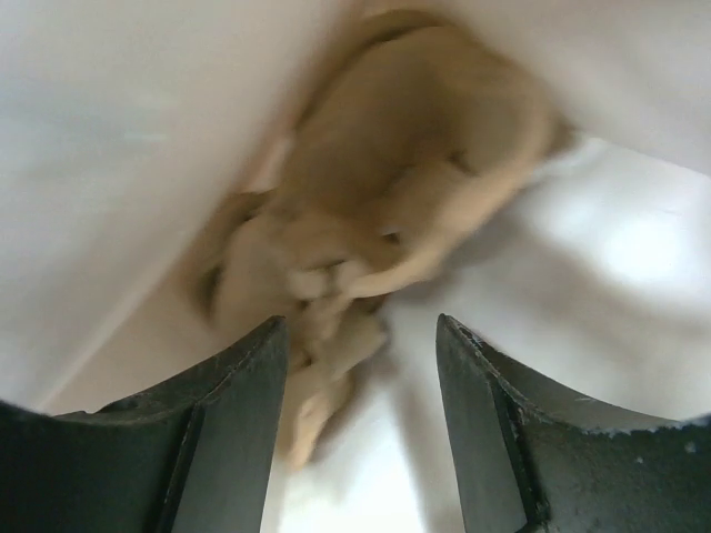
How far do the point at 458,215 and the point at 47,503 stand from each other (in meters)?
0.147

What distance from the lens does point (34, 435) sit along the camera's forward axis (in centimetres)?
4.0

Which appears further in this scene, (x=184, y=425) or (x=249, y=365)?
(x=249, y=365)

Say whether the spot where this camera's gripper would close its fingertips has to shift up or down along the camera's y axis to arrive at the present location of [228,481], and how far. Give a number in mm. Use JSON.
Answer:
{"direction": "down", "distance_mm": 23}

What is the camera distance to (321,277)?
16.4 centimetres

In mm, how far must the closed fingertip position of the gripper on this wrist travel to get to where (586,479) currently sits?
100

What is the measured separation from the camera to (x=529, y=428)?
2.59 inches

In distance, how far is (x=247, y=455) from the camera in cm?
9.9

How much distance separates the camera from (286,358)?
0.481ft

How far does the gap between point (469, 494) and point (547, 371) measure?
0.116 metres

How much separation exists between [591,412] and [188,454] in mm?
63

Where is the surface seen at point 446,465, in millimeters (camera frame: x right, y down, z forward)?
(41, 96, 218)

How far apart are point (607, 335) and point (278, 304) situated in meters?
0.142

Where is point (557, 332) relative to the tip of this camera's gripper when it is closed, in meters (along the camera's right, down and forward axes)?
(0.092, 0.010, 0.055)

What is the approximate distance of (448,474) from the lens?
0.710ft

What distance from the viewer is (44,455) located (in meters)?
0.042

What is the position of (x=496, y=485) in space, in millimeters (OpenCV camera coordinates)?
(25, 41, 83)

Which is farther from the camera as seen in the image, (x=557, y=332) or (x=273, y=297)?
(x=557, y=332)

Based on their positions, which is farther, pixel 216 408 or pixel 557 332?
pixel 557 332

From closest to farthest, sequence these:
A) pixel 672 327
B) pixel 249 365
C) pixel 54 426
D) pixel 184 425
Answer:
pixel 54 426 → pixel 184 425 → pixel 249 365 → pixel 672 327

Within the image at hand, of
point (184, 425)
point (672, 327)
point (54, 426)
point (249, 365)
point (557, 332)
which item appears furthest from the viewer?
point (557, 332)

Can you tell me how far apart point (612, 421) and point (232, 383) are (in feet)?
0.222

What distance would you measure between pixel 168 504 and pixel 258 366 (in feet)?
0.151

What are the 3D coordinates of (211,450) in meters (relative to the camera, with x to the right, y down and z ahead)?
(-0.027, 0.031, 0.077)

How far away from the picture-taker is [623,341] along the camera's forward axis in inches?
7.26

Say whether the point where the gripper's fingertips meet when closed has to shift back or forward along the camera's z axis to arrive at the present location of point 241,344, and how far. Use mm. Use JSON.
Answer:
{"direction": "back", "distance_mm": 36}

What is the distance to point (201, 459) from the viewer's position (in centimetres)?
7.2
